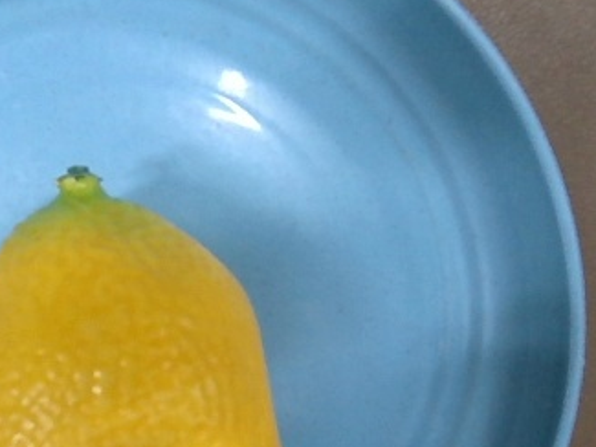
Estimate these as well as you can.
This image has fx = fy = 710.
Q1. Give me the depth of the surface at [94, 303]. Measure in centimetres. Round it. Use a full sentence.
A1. The camera sees the surface at [94, 303] at a depth of 11 cm.

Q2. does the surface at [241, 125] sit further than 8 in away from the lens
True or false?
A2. False.

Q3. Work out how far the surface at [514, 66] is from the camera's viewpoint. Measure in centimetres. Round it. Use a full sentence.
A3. The surface at [514, 66] is at a depth of 17 cm.

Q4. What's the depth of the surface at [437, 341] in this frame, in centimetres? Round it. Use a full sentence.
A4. The distance between the lens and the surface at [437, 341] is 16 cm.

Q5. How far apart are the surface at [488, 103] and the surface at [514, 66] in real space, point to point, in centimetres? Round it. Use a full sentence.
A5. A straight line from the surface at [488, 103] to the surface at [514, 66] would be 3 cm long.

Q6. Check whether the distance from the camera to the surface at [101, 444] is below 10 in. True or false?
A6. True.

